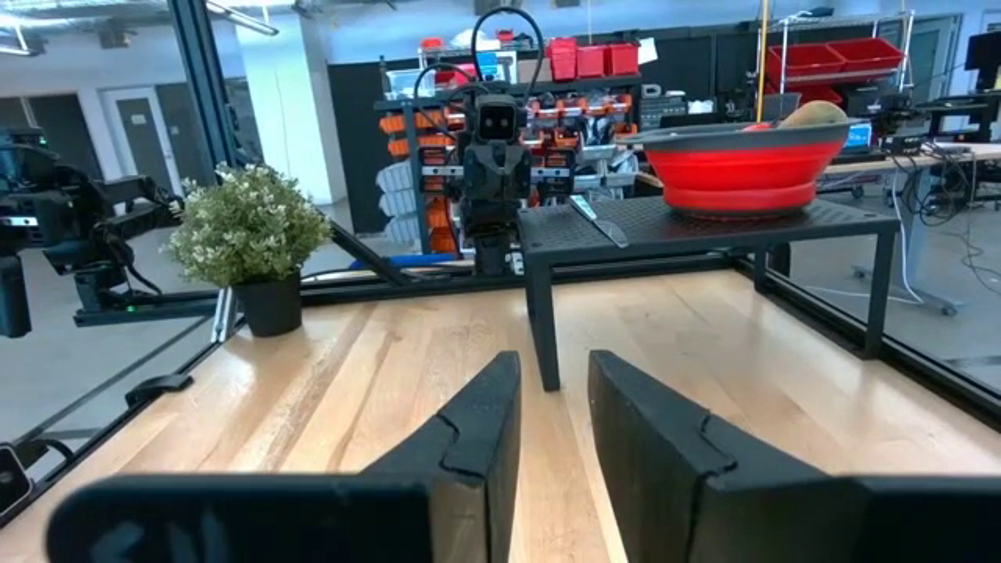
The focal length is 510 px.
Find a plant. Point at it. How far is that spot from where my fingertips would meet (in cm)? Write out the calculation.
Where the fingertips would meet: pixel (551, 370), depth ≈ 10.9 cm
Plant: pixel (252, 232), depth ≈ 58.4 cm
Forward = object depth − fingertip depth = 58.4 − 10.9 = 47.5 cm
Right of the fingertips ≈ -30.0 cm
Down from the fingertips ≈ -7.8 cm
Total distance = √(forward² + right² + down²) = √(47.5² + (-30.0)² + (-7.8)²) = 56.7 cm
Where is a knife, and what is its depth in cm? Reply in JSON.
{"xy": [610, 229], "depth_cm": 48.5}
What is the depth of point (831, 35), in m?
4.54
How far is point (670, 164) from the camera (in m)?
0.47
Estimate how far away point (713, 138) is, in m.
0.42
